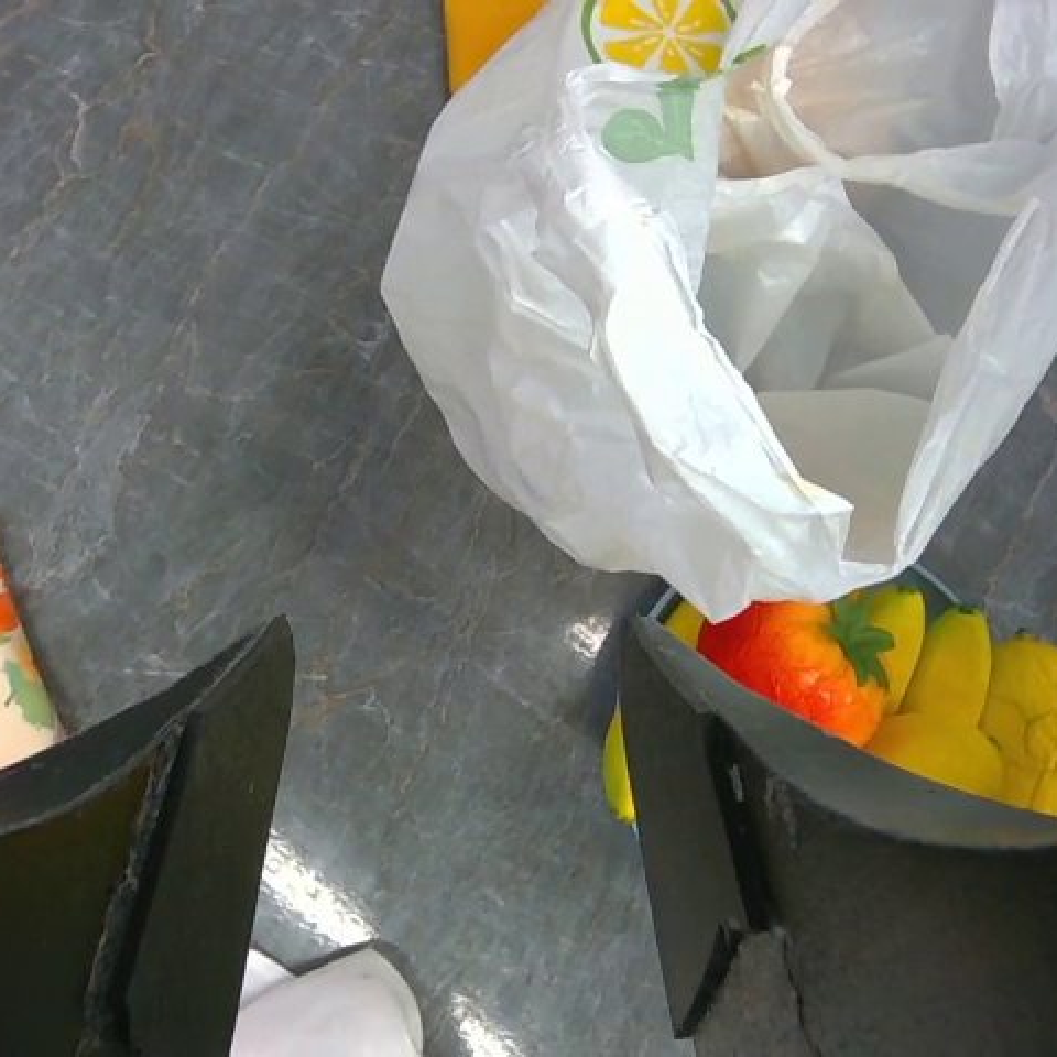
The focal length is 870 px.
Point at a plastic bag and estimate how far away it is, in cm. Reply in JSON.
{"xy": [606, 214], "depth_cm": 18.0}
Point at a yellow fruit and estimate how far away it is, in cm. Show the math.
Position in the image: (947, 688)
Edge pixels: (940, 716), (964, 606)
Size in pixels = √((964 - 940)² + (716 - 606)²) = 113 px
Actual size ≈ 4.8 cm
Distance from the camera = focal length × actual size / size in pixels = 870 × 4.8 / 113 = 37.0 cm
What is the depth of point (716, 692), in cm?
11.0
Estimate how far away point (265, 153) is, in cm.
44.3
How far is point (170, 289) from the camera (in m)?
0.427
